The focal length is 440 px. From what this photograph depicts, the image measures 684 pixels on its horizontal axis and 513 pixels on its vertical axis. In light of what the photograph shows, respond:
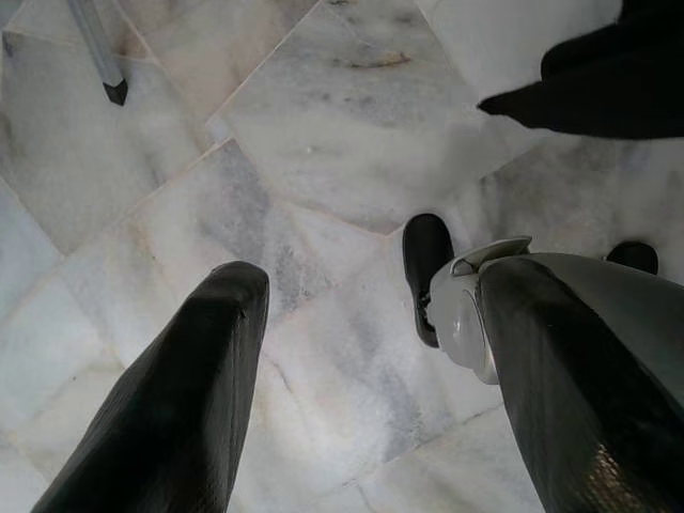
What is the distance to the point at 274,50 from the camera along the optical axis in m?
0.610

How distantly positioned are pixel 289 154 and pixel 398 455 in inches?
18.87

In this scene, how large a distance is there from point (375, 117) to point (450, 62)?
12.5 cm

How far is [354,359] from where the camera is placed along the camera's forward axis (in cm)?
65.0

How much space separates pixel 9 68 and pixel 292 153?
1.433 feet

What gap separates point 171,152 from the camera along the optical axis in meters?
0.636

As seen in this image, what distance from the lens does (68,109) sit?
2.088 feet

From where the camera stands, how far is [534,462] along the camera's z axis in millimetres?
74

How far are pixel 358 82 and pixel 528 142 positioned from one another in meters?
0.250

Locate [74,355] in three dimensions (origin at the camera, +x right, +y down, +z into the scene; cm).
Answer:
(-43.8, 15.5, 68.6)

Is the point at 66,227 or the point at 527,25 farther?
the point at 66,227

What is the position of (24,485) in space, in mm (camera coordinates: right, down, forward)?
(-543, 379, 724)

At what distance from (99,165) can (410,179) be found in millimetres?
462

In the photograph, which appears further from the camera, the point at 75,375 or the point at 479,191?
the point at 75,375

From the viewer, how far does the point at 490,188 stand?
61.2 centimetres

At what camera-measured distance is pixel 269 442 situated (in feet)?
2.216

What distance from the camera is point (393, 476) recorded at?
66.8 centimetres

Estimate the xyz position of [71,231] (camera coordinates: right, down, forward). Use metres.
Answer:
(-0.427, -0.041, 0.662)

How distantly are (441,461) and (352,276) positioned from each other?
0.313 meters

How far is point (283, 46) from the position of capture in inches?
23.98
